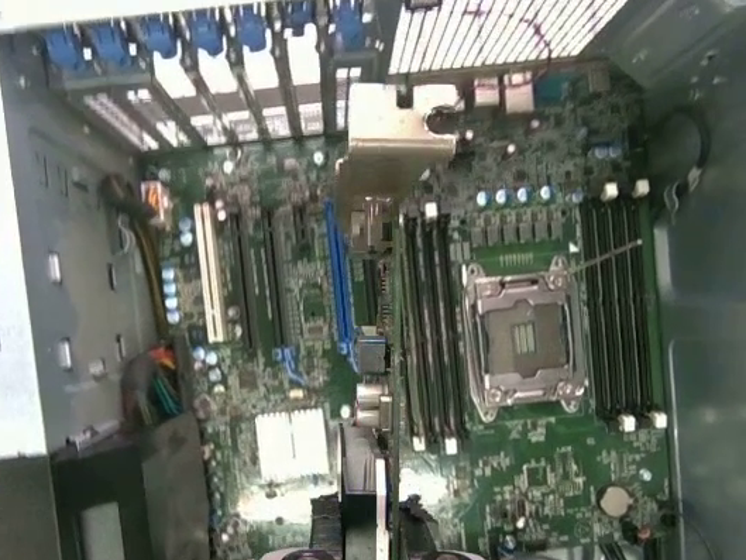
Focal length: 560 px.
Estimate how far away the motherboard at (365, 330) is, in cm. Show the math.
True size ≈ 31.0 cm
Edges: (180, 349), (654, 301)
Size in pixels = sqrt((654 - 180)^2 + (349 - 301)^2) = 476 px
Distance = focal length * true size / size in pixels = 560 * 31.0 / 476 = 36.5 cm
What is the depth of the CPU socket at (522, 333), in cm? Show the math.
True size ≈ 8.3 cm
Edges: (518, 276), (529, 402)
Size in pixels = sqrt((529 - 518)^2 + (402 - 276)^2) = 126 px
Distance = focal length * true size / size in pixels = 560 * 8.3 / 126 = 36.9 cm
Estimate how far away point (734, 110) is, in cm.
27.9
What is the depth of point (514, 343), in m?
0.361
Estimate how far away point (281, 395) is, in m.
0.363
